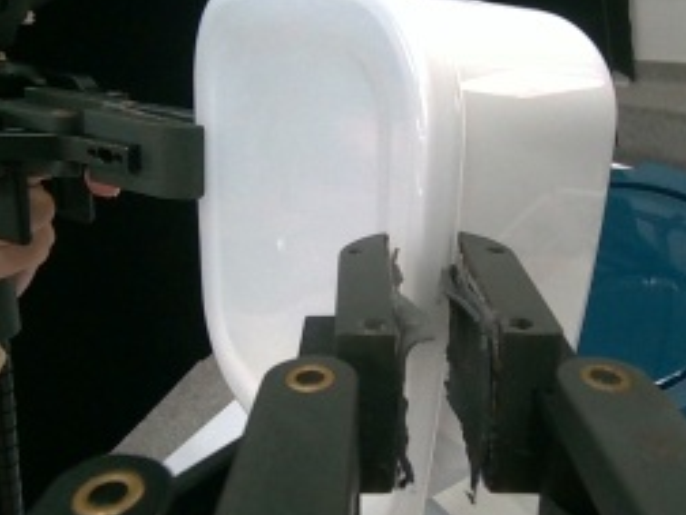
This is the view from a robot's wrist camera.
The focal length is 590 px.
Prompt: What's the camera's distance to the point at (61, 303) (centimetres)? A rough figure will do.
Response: 131 cm

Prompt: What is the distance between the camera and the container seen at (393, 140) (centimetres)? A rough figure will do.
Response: 11 cm

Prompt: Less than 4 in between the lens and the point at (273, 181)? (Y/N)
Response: N

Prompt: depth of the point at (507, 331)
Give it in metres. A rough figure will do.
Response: 0.07 m

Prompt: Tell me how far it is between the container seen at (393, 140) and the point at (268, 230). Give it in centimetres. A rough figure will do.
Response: 8 cm

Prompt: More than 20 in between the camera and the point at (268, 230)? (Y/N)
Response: N

